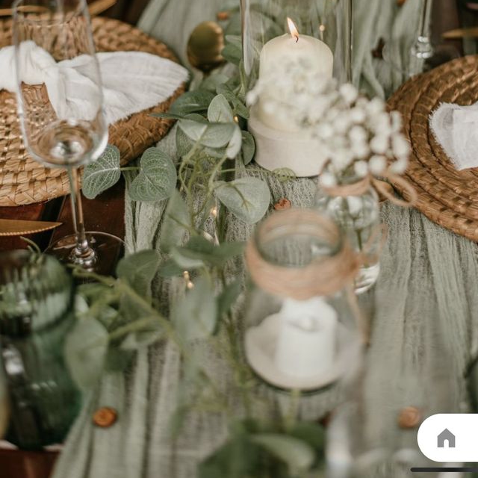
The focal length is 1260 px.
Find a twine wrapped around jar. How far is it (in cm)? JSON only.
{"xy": [305, 275], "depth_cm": 93.0}
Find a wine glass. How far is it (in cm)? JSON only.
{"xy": [63, 104], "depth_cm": 105.9}
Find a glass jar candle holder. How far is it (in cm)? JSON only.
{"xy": [294, 36], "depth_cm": 112.2}
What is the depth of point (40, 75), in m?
1.052
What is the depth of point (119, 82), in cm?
122.7
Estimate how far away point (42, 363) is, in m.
0.968
